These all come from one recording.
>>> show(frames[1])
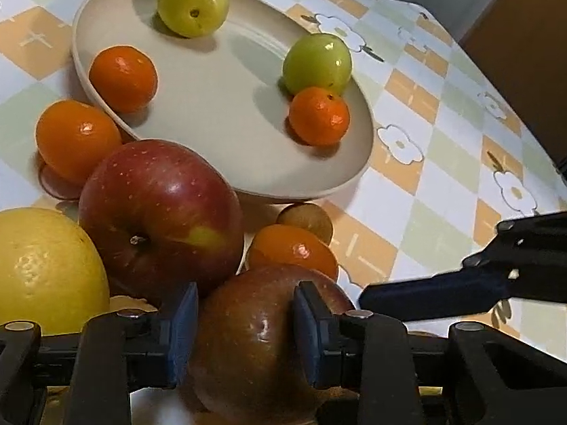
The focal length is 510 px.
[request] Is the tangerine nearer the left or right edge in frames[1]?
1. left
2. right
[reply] 1
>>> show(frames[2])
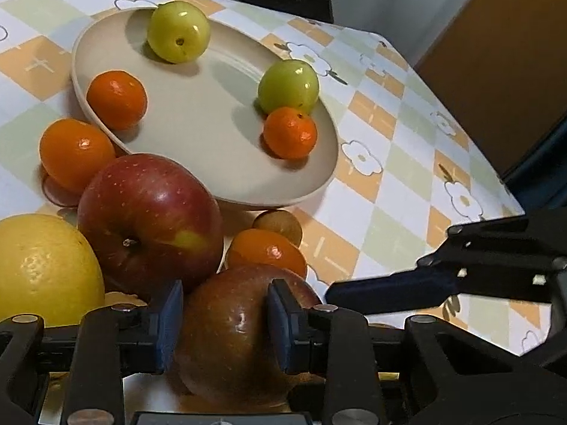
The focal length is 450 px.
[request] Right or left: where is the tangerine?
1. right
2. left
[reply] 2
